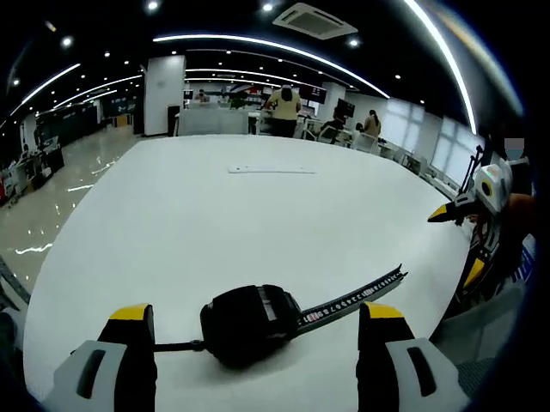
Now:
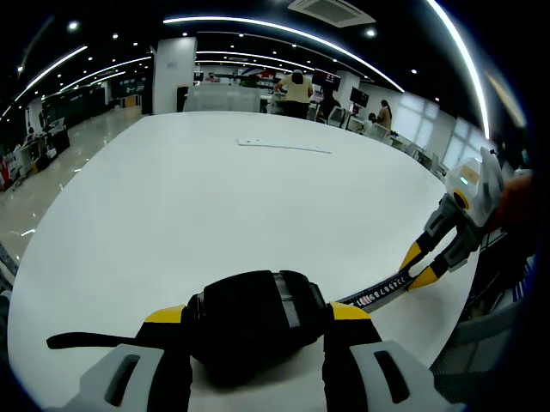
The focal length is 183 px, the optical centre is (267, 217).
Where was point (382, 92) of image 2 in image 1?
[368, 100]
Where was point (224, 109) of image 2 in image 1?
[214, 131]
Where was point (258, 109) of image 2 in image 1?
[247, 129]
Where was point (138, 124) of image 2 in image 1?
[132, 151]
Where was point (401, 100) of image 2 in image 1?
[387, 107]
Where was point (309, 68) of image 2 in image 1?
[296, 81]
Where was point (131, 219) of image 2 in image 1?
[140, 247]
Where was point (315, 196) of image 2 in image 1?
[299, 218]
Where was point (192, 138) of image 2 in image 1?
[187, 166]
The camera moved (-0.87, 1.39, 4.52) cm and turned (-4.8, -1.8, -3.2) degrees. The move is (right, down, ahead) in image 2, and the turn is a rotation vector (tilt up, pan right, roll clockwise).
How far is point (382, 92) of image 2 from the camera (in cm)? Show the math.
In image 1: (368, 100)
Lens distortion: too large to triangulate
Depth ≈ 444.3 cm
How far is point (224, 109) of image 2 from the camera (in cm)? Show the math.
In image 1: (214, 131)
Lens distortion: too large to triangulate
Depth ≈ 98.8 cm
